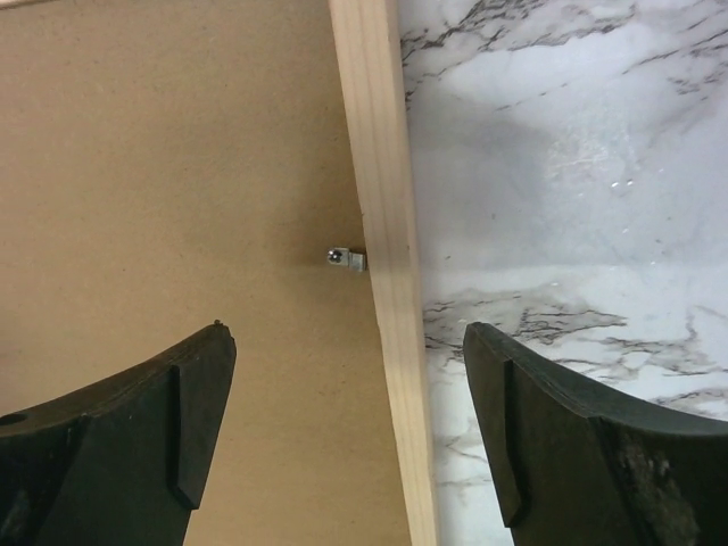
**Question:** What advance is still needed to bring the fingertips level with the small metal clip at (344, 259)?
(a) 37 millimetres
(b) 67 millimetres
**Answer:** a

